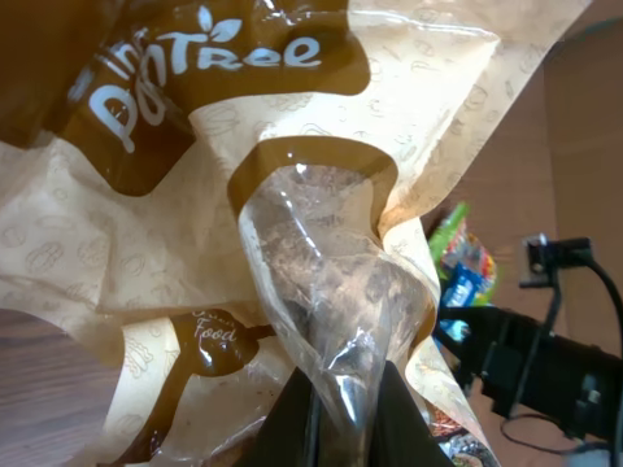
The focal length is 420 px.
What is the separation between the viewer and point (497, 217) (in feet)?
2.317

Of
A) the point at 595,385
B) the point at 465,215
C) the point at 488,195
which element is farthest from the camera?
the point at 488,195

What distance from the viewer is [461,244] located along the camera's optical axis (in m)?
0.611

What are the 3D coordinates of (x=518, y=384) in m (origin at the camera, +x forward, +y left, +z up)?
(0.267, -0.136, -0.099)

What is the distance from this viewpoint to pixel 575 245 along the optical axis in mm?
284

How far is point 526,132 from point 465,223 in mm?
299

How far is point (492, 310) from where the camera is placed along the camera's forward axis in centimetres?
28.6

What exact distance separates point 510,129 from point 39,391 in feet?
2.582

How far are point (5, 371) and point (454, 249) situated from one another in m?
0.521

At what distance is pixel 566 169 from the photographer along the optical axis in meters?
0.884

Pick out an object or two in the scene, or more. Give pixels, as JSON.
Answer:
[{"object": "tan-and-brown snack bag", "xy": [309, 247]}]

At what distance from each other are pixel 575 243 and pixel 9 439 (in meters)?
0.421

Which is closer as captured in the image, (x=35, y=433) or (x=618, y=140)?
(x=35, y=433)

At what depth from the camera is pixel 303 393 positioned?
78 mm

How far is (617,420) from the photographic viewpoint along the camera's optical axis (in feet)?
0.804

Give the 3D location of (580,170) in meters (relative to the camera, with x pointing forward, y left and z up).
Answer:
(0.868, -0.580, 0.136)

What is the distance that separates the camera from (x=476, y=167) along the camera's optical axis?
68.0 centimetres

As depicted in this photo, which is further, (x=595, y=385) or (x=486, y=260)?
(x=486, y=260)
